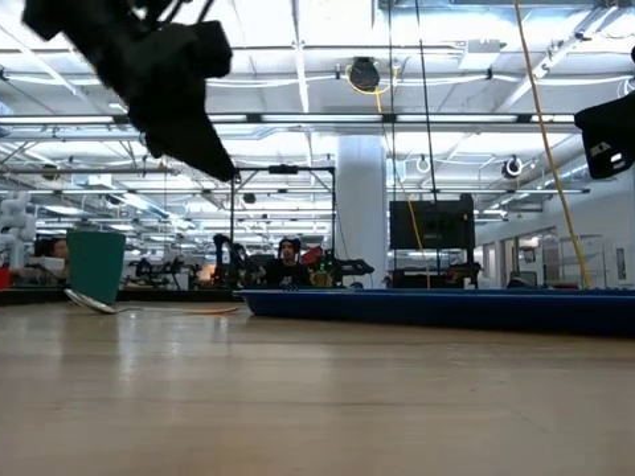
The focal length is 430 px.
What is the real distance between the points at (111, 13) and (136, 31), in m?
0.022
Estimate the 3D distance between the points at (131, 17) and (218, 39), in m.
0.075
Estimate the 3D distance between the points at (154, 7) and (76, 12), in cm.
6.3
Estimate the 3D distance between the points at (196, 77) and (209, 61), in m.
0.026
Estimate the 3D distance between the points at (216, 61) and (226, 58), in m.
0.010
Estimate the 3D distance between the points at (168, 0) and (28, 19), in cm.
11.5
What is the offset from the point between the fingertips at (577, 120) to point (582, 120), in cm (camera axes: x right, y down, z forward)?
0.1, 0.1, -0.5
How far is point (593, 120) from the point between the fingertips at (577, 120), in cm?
1.1
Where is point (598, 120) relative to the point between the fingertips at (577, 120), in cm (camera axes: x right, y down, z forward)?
1.2, 0.2, -0.7
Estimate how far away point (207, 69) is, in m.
0.405
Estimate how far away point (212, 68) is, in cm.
40.6
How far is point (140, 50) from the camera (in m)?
0.294
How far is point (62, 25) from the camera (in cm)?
36.2
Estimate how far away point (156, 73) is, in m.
0.326
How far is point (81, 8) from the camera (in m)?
0.353
